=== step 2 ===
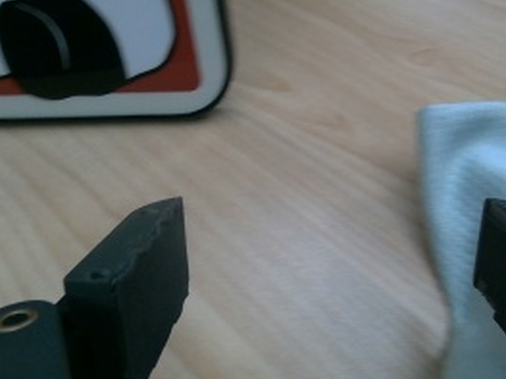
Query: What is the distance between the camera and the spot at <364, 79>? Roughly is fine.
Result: 194mm
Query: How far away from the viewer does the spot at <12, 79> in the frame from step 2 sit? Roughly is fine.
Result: 189mm
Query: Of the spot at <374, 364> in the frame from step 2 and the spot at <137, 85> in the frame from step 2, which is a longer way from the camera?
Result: The spot at <137, 85> in the frame from step 2
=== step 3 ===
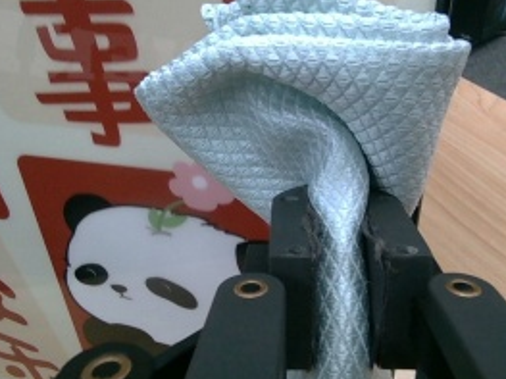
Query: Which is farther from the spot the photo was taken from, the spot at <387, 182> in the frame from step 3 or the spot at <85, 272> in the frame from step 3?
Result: The spot at <85, 272> in the frame from step 3
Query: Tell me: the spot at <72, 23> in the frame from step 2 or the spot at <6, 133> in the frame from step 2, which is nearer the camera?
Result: The spot at <72, 23> in the frame from step 2
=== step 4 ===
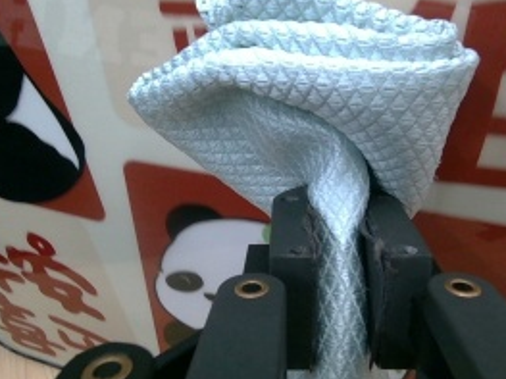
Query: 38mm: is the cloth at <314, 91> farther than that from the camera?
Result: Yes
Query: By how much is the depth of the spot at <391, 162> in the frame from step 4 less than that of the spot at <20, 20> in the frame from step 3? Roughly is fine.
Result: 37mm
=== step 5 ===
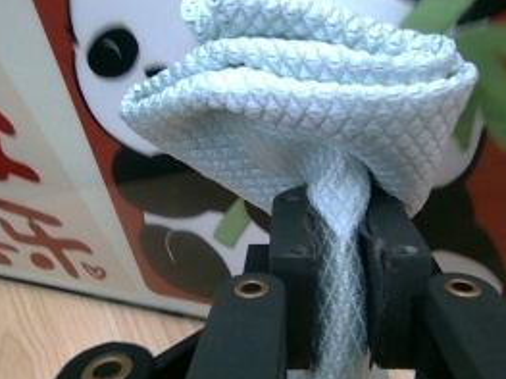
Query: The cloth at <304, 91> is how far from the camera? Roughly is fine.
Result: 77mm
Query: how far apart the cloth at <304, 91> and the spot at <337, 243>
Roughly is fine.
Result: 31mm
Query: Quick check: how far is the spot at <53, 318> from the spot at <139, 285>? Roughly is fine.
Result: 68mm
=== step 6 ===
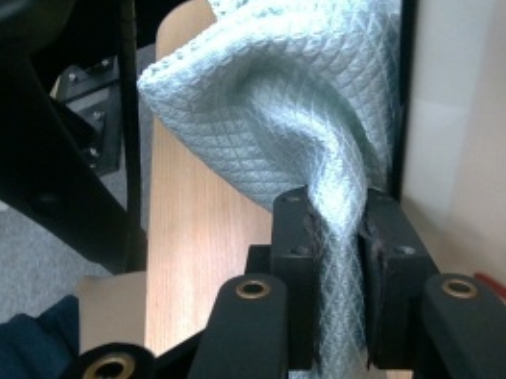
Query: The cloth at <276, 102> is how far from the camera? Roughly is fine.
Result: 90mm
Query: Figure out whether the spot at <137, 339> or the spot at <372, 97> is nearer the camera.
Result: The spot at <372, 97>
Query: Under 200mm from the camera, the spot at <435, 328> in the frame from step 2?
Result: Yes
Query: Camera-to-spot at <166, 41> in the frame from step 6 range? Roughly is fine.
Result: 309mm
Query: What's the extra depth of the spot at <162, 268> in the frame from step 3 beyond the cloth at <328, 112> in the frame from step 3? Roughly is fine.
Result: 73mm
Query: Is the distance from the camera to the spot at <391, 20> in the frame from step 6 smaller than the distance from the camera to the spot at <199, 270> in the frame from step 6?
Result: Yes
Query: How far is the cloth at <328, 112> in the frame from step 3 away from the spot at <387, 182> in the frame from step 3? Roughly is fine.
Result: 21mm
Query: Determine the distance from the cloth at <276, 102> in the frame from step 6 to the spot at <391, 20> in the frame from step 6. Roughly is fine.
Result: 30mm
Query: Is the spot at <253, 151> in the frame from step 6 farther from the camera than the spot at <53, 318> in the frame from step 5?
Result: No
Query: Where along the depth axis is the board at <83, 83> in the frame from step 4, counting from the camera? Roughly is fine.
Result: 127mm
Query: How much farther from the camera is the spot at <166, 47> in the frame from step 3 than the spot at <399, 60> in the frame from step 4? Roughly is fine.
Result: 38mm
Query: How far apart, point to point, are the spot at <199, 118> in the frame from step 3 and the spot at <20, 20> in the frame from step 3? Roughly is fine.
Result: 68mm
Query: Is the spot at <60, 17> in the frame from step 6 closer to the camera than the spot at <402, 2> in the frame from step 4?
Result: No
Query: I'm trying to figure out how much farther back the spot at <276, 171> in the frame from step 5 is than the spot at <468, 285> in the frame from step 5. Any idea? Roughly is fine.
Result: 28mm
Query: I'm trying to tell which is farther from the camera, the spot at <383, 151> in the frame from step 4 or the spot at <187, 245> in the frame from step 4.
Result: The spot at <187, 245> in the frame from step 4
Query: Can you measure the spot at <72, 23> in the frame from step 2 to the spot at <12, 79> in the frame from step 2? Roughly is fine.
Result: 40mm
